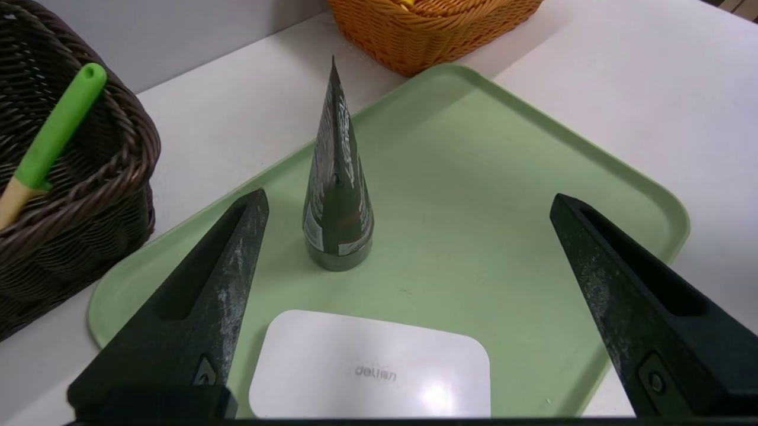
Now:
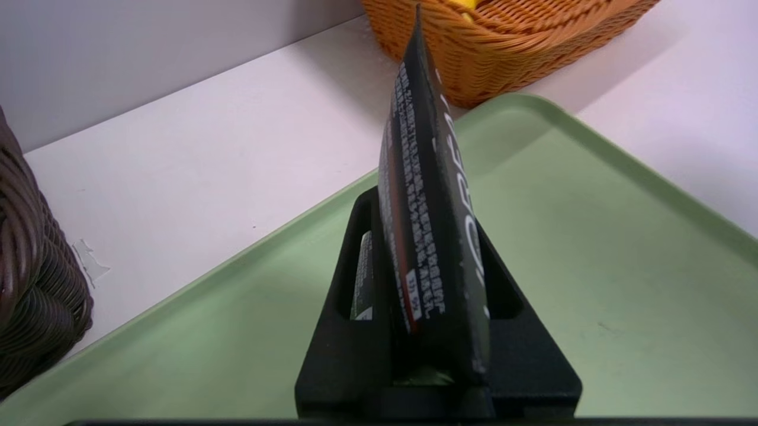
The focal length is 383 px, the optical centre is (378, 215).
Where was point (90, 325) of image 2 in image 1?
[154, 228]
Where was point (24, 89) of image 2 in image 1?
hidden
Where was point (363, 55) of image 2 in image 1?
[330, 41]
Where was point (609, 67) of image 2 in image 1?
[516, 44]
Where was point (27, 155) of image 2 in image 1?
hidden
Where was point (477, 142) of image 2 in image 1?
[419, 100]
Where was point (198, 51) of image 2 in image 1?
[201, 40]
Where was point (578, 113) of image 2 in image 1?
[494, 78]
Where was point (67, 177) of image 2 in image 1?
hidden
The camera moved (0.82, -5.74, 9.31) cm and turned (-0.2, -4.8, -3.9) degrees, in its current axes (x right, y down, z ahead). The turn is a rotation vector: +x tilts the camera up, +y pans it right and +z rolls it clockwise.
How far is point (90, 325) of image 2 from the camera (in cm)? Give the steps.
Match in image 1: (154, 228)
Lens distortion: small
Corrected for the turn = (154, 228) rotated by (0.2, 4.8, 3.9) degrees = (195, 213)
Shift in y = 213 - 325 = -112 px
Pixels from centre = 213 - 215 = -2 px
Depth = (focal length * move down - pixels from centre * move ahead) / shift = (383 * (-5.74) - (-2) * 9.31) / (-112) = (-2198.42 - (-18.62)) / (-112) = -2179.8 / (-112) = 19.5 cm
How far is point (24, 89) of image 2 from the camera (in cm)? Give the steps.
Match in image 1: hidden, so can't triangulate
Depth by eye: about 23.5 cm
